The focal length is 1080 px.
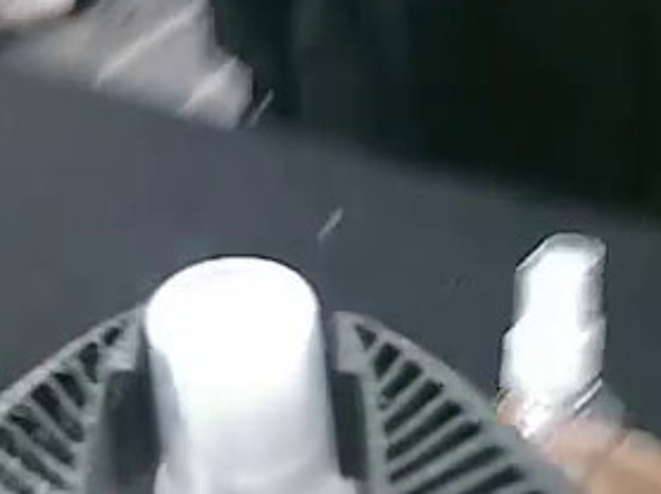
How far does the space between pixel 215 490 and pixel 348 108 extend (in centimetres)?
59.8

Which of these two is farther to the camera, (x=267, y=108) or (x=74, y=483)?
(x=267, y=108)

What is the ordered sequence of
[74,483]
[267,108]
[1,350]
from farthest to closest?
[267,108] → [1,350] → [74,483]

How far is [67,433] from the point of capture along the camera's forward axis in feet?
0.345

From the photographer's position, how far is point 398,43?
0.658 meters

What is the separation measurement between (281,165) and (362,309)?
0.116 m

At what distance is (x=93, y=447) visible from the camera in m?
0.104

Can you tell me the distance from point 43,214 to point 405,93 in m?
0.241

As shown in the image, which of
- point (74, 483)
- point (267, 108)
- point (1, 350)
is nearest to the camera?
point (74, 483)

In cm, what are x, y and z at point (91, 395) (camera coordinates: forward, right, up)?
(11.1, -2.5, -1.5)

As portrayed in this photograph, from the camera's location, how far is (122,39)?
1.873 meters

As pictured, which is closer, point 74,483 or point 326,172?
point 74,483

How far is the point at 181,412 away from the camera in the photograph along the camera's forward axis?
0.123 metres

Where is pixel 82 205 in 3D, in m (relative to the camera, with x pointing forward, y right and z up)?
(0.582, -0.135, 0.022)

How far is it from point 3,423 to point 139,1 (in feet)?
6.364

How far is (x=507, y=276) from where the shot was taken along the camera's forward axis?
19.68 inches

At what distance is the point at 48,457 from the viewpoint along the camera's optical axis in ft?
0.334

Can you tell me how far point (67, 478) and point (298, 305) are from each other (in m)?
0.036

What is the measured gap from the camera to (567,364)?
0.306m

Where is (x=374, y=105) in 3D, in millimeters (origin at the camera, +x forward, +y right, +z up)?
(699, 29, 92)

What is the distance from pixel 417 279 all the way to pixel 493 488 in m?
0.409

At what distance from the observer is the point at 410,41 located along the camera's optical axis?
2.147 feet

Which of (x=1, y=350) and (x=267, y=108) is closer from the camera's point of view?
(x=1, y=350)
